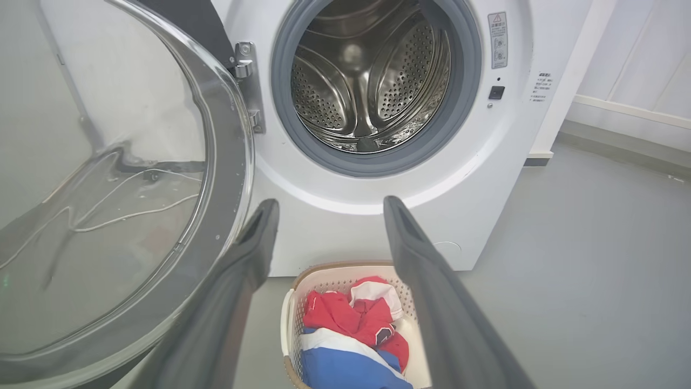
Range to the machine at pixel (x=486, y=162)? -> 19.8 inches
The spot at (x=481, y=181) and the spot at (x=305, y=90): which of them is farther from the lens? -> the spot at (x=305, y=90)
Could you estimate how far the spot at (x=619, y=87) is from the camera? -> 55.7 inches
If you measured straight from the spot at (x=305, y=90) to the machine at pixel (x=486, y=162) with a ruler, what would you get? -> 20.5 inches
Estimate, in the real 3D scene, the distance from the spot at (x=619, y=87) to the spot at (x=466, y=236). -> 64.8 inches
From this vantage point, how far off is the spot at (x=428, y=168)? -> 20.7 inches
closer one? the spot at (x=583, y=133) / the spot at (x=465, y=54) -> the spot at (x=465, y=54)
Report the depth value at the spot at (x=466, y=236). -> 24.3 inches
